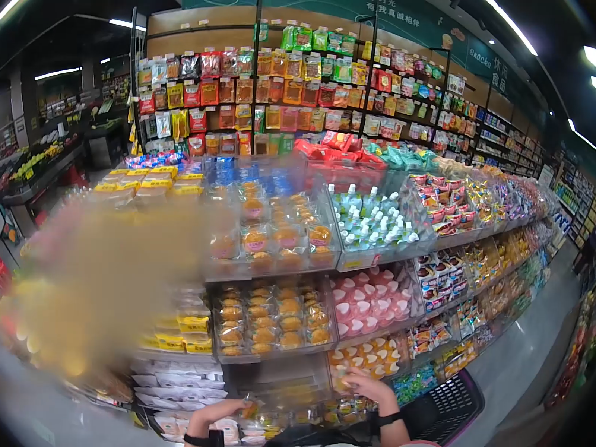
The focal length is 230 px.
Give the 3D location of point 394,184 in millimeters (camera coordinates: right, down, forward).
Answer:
(352, -137, 774)

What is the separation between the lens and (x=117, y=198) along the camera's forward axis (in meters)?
0.364

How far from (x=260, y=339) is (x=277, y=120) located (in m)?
2.090

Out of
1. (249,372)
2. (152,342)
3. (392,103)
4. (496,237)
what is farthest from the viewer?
(392,103)

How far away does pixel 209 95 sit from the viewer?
1750 mm

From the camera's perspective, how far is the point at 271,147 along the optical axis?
229.4 centimetres

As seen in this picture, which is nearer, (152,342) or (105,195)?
(105,195)

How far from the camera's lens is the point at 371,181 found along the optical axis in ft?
2.450

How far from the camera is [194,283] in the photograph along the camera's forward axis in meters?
0.450

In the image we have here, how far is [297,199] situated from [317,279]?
24.0 centimetres

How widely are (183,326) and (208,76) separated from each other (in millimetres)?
1968

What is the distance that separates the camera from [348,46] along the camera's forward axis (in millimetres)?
1718

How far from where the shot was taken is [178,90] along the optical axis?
1622 millimetres

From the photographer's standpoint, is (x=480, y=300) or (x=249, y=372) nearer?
(x=249, y=372)

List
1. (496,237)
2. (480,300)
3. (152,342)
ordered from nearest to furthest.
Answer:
1. (152,342)
2. (480,300)
3. (496,237)

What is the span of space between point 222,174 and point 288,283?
42.8 centimetres

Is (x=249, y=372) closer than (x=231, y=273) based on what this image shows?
No

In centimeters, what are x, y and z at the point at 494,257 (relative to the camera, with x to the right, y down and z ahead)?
(98.0, 18.3, 81.7)

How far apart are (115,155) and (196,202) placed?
3.585 meters

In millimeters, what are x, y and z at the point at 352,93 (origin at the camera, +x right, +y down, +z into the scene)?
(572, -1312, 2035)

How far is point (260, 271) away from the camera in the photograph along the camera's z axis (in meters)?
0.478

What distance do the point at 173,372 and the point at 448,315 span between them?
3.516ft

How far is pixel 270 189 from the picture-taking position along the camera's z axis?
30.47 inches
